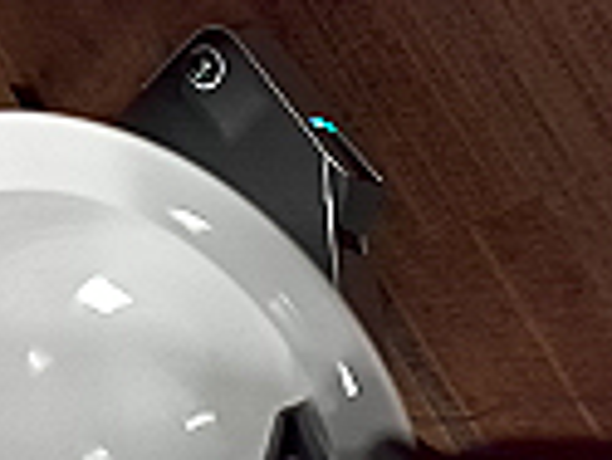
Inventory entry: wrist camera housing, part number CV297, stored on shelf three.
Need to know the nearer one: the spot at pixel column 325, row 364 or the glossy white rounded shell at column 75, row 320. The spot at pixel column 325, row 364
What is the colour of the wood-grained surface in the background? Dark reddish brown
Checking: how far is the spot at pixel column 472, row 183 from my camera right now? Roughly 77.2 centimeters
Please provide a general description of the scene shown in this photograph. A large, glossy, rounded object with bright reflections fills the lower left of the view. Behind it, a dark, flat-sided object bearing a circular mark and a small glowing light rests on or above a wood-grained surface. The image is somewhat blurry.
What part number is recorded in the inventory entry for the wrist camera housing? CV297
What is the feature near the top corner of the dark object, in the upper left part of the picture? A pale circular mark
